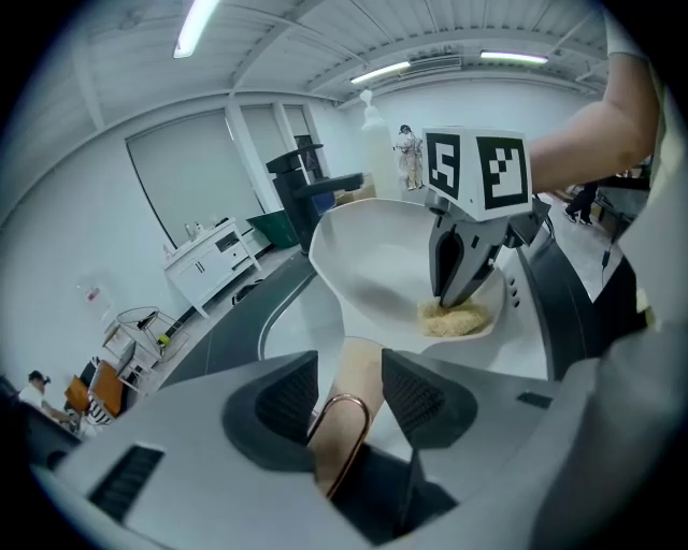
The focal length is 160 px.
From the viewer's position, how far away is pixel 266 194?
251.9cm

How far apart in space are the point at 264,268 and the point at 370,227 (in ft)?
7.367

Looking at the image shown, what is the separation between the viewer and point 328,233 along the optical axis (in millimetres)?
272

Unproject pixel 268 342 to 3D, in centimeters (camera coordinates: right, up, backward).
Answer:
(-10.0, -8.9, -18.5)

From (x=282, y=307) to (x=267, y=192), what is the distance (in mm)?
3026

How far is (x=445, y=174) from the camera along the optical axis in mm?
110

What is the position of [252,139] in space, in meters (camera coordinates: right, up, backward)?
(-1.684, 2.377, -2.137)

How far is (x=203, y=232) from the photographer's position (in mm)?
1753

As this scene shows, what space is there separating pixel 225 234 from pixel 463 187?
7.610 feet

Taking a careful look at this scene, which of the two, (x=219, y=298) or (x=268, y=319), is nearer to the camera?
(x=268, y=319)

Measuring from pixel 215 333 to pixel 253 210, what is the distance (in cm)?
297.8

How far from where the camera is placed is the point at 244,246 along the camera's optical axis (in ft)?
6.373

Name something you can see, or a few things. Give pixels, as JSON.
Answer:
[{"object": "copper hanging ring", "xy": [343, 430]}]

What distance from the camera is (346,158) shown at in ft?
12.953

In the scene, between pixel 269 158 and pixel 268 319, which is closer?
pixel 268 319

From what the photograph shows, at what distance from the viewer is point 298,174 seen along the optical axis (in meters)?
0.237

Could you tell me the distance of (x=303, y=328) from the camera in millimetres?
197

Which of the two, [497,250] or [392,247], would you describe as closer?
[497,250]
